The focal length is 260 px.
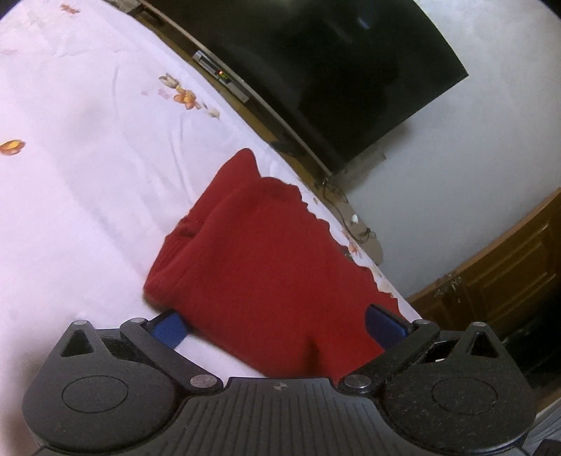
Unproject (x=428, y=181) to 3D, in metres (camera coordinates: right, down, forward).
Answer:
(0.720, -0.305, 1.136)

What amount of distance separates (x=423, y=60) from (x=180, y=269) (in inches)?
38.35

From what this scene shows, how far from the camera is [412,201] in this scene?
3.947 ft

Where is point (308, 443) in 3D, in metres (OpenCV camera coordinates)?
(0.005, 0.040, 0.041)

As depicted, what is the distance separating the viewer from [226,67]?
2.415 feet

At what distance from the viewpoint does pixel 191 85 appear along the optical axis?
1.008ft

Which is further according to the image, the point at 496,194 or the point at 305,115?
the point at 496,194

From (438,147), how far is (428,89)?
422mm

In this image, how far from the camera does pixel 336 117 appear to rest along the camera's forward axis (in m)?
0.81

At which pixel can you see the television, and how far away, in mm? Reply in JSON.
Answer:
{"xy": [337, 66], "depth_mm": 707}

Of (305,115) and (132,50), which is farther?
(305,115)

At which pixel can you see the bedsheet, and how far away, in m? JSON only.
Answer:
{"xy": [70, 168], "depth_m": 0.102}

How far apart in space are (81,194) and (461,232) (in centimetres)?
160.2

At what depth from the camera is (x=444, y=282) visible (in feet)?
4.33

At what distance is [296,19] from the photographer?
623mm

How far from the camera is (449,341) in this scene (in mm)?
78

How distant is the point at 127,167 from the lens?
140 mm

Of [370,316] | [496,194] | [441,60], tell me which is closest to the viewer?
[370,316]

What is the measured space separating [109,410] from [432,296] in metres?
1.63
